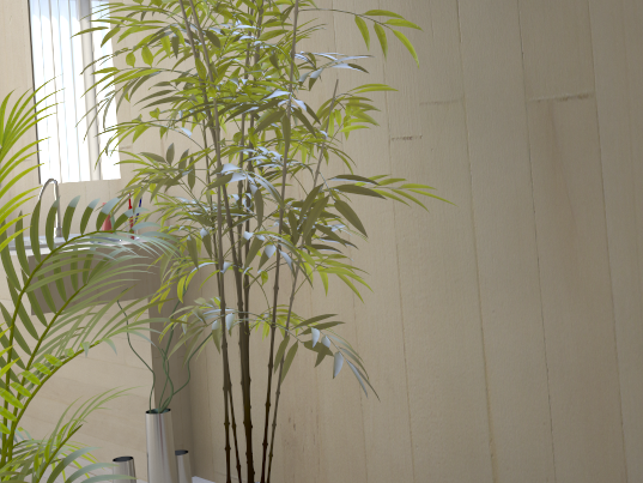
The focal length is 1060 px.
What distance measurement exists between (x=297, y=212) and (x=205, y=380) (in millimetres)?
1221

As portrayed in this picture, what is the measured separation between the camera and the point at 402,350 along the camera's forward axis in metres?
2.74

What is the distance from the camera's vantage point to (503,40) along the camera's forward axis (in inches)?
93.6

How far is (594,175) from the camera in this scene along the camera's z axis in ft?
7.34

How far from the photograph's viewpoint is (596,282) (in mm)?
2265

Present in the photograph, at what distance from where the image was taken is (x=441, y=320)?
2625mm

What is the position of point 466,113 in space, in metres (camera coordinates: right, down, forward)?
(0.34, -0.30, 2.49)

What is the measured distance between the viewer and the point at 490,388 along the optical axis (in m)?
2.53

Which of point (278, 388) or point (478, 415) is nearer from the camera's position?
point (278, 388)

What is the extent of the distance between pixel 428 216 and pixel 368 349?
1.41 ft

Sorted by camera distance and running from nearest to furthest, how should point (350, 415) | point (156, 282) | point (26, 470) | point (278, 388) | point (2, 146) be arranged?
point (2, 146), point (26, 470), point (278, 388), point (350, 415), point (156, 282)

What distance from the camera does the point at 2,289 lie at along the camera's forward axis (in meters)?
3.30

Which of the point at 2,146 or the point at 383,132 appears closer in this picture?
the point at 2,146

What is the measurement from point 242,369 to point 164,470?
0.92 m

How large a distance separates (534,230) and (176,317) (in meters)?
1.48

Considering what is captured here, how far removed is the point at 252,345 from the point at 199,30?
1.35 metres

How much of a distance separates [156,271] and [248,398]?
117 cm

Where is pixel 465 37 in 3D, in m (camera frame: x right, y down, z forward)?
(0.34, -0.48, 2.46)

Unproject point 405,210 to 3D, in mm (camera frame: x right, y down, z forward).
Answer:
(211, -80, 2679)

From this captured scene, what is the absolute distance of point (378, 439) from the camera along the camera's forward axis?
9.33 feet

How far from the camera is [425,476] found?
107 inches

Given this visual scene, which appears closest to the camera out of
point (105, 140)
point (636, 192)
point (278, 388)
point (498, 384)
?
point (636, 192)

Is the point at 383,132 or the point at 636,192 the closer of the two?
the point at 636,192
